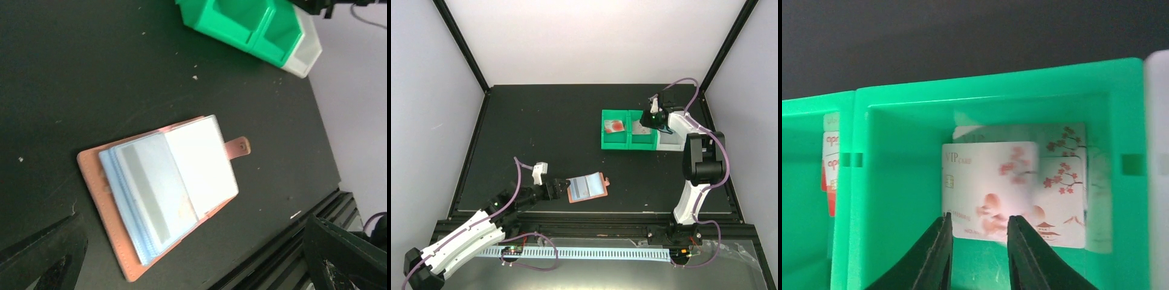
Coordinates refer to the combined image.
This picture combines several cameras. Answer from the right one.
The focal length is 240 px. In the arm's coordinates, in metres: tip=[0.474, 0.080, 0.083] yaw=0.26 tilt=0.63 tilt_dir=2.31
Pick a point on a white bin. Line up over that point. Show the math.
White bin: pixel (1157, 152)
Going straight down, the gripper lands at: (1009, 205)
Offset right in the image: about 0.059 m
Offset up in the image: about 0.029 m
Image right, in the arm's axes = (cos(yaw), sin(yaw)) = (cos(0.26), sin(0.26)) = (0.966, 0.257)
Image up, in the arm's axes = (-sin(yaw), cos(yaw)) = (-0.257, 0.966)
Move = offset right * image right + offset up * image up = 0.059 * (0.966, 0.257) + 0.029 * (-0.257, 0.966) = (0.050, 0.043) m
Goal = tip + move = (0.474, 0.080) + (0.050, 0.043) = (0.524, 0.123) m
Length of the move = sqrt(0.050^2 + 0.043^2) = 0.066 m
Lined up to begin with (within 0.02 m)? 0.066 >= 0.02, so no
